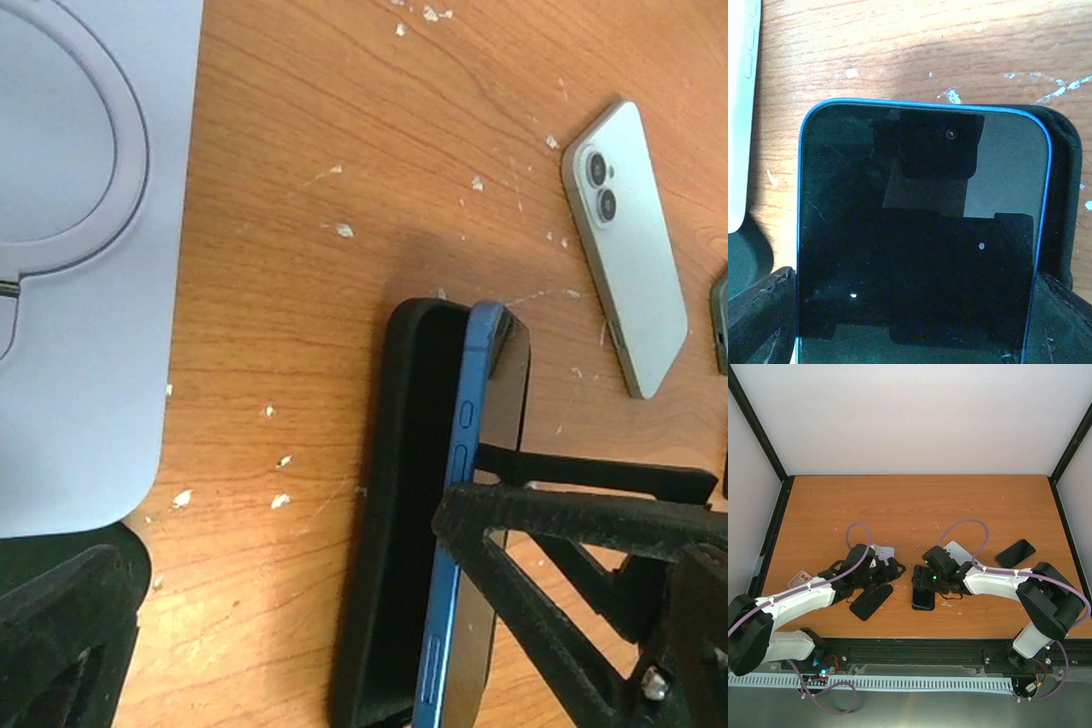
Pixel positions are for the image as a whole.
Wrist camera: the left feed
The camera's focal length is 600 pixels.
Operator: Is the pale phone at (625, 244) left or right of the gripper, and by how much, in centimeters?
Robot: right 11.1
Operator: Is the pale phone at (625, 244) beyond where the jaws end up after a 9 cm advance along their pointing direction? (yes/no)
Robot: yes
